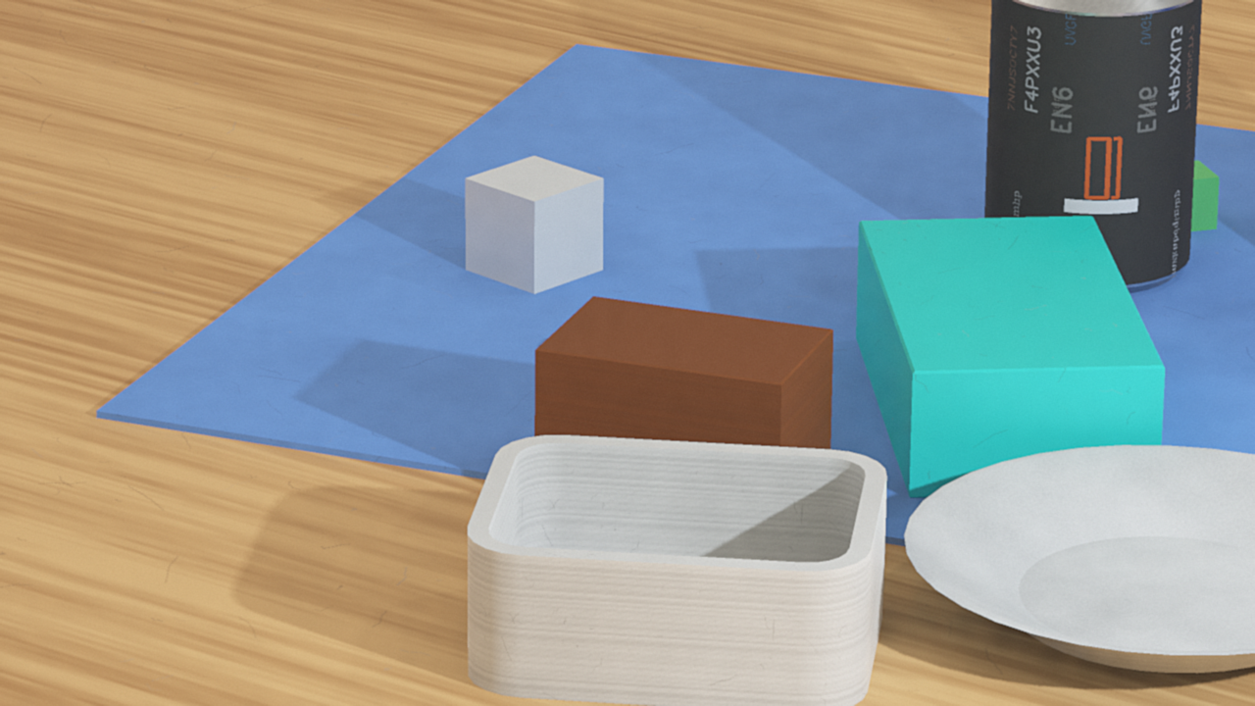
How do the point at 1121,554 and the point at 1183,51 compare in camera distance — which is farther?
the point at 1183,51

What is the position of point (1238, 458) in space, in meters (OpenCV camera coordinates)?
(0.195, 0.034, 1.726)

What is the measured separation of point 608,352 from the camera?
5.645 ft

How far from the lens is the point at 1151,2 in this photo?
1882 mm

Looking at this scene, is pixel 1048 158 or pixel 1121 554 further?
pixel 1048 158

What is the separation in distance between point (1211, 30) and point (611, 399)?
22.43 inches

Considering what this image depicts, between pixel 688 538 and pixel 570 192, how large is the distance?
0.267 m

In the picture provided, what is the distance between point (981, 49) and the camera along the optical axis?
7.181 feet

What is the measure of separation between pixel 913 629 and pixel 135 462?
0.918 ft

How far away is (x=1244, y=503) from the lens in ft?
5.618

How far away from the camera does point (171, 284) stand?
6.331 ft

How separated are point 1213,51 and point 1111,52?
0.315m

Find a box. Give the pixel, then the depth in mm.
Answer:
[1000, 343], 1752 mm

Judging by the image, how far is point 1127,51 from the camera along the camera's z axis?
6.177 feet

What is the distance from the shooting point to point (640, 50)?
2.184 metres

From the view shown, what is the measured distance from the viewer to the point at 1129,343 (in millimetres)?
1753

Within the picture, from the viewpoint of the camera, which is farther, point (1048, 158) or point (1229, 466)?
point (1048, 158)

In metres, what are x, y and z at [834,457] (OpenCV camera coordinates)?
(0.064, 0.032, 1.663)
